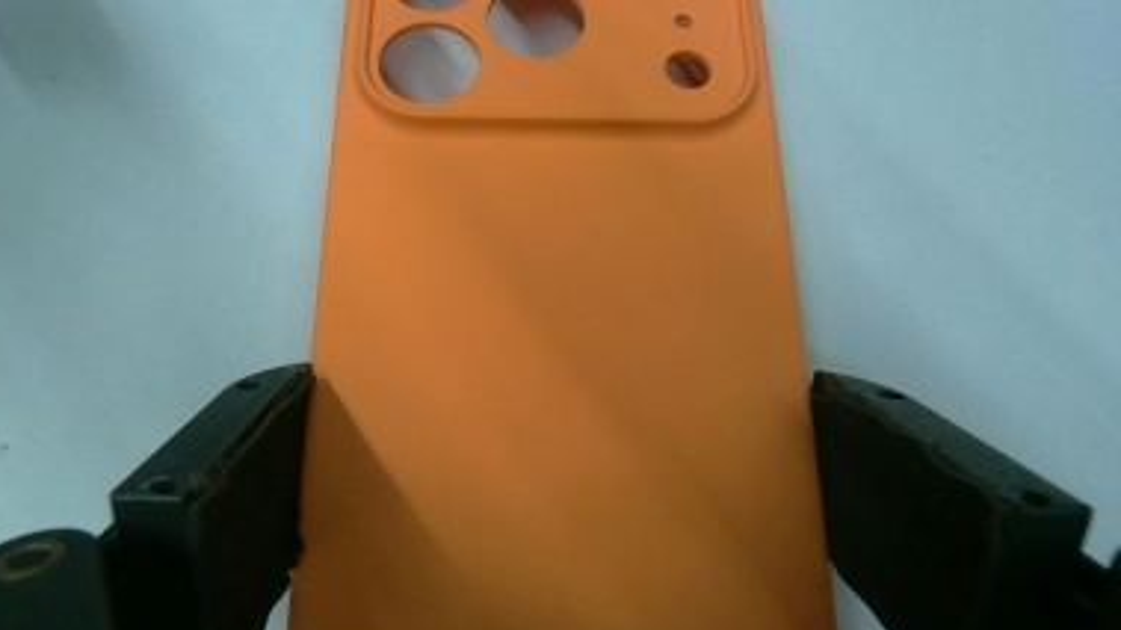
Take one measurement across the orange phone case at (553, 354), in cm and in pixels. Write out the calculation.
Physical size ~ 6.5 cm
Opposite edges: (315, 354), (803, 354)
Apparent size = 803 - 315 = 488 px
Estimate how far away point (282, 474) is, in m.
0.076
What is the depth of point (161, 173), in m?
0.122
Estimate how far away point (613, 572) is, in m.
0.078
